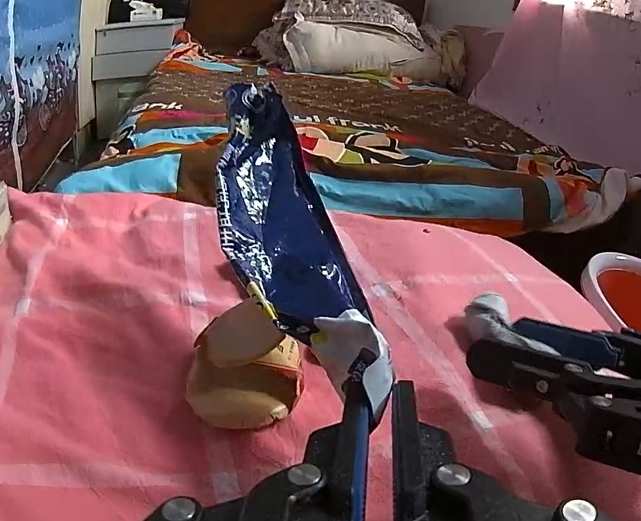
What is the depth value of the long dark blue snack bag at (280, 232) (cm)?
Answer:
14.1 centimetres
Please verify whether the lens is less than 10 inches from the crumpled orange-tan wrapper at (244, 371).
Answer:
yes
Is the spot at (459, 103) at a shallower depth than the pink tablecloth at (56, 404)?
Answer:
no
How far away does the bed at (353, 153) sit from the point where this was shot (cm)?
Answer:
65.6 centimetres
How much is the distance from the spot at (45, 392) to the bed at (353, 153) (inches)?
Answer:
23.3 inches
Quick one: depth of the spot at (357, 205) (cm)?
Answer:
59.5 centimetres
